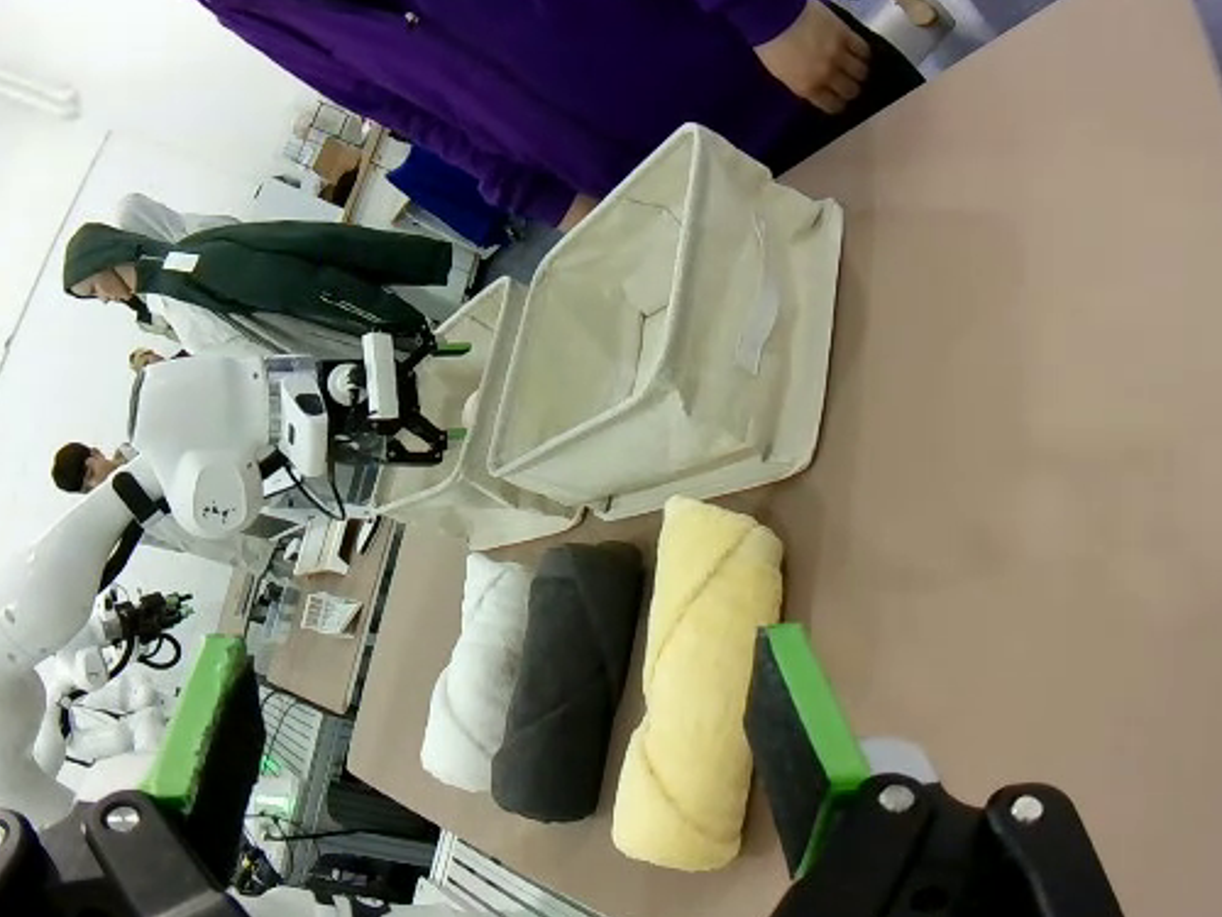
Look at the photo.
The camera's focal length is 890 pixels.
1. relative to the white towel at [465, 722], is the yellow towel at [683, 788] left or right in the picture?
Right
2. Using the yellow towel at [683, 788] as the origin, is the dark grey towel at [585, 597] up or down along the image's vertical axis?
Up
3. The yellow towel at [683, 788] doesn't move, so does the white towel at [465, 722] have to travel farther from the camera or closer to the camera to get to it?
Closer
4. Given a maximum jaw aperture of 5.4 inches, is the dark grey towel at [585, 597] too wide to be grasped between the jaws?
Nope
